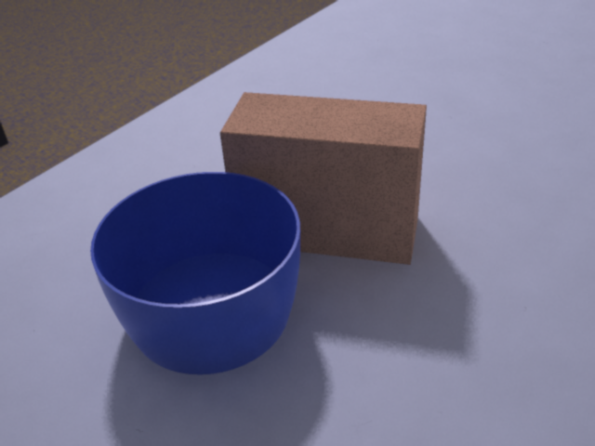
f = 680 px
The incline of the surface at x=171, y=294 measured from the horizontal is 0°.
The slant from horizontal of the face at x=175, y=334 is 84°.
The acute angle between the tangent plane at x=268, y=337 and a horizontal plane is 77°.
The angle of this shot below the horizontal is 39°.
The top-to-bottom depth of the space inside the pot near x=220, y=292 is 8.3 cm.
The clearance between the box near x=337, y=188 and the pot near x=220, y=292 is 0.8 cm.
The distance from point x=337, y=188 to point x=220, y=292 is 13.7 cm.
